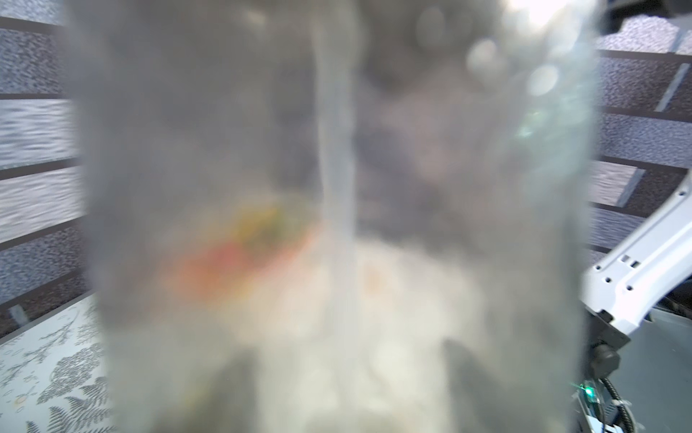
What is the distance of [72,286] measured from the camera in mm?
441

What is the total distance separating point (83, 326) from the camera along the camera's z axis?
380 mm

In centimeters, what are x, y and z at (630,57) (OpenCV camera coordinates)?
(50.2, -26.5, 43.4)

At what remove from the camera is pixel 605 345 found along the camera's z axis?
29.0cm

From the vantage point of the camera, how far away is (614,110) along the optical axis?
0.467m

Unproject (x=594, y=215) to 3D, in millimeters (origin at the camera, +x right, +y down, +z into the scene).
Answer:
(552, 1, 546)

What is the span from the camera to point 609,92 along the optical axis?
0.460 metres

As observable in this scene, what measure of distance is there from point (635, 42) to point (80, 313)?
1.041 meters

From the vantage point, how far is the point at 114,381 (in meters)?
0.258

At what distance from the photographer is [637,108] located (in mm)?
456

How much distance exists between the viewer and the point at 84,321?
1.268 ft

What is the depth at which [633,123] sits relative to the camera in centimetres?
46.5

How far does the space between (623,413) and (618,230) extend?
400 millimetres

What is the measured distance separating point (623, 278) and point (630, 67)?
400mm

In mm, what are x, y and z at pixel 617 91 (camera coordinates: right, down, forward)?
(503, -217, 456)
